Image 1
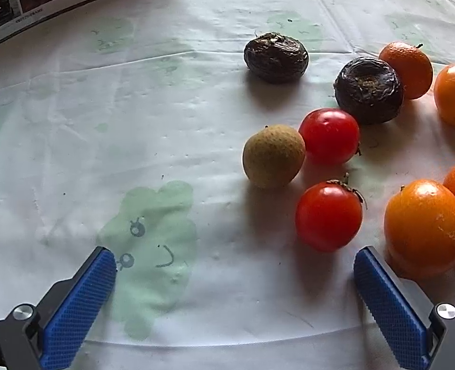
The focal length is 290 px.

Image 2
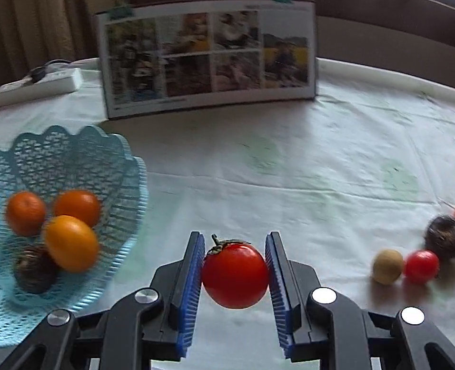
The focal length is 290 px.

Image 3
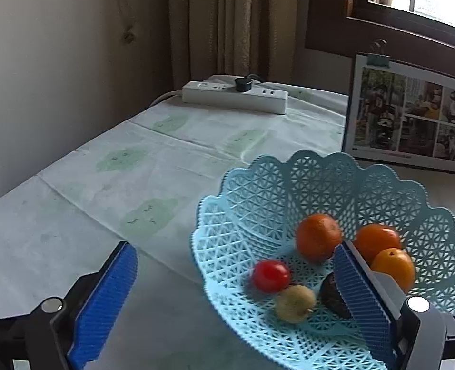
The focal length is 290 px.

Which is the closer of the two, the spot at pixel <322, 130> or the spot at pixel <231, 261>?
spot at pixel <231, 261>
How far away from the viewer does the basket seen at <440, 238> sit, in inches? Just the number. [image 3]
7.8
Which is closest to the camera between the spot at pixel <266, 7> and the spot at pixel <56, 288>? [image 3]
spot at pixel <56, 288>
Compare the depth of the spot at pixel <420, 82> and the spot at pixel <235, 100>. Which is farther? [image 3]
spot at pixel <235, 100>
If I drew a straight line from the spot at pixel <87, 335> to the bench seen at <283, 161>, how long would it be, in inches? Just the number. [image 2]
10.1
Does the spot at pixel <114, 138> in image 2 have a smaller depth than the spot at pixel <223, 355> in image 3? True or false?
False
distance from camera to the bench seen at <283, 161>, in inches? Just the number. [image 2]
11.7
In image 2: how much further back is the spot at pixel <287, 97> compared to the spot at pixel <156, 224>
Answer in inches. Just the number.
6.0
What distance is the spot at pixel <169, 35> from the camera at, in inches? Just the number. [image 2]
12.8
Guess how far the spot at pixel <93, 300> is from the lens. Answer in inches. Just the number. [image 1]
3.4
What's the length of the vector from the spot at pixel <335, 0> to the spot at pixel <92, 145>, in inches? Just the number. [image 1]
9.6
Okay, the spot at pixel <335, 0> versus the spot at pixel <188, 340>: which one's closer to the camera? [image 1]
spot at pixel <188, 340>
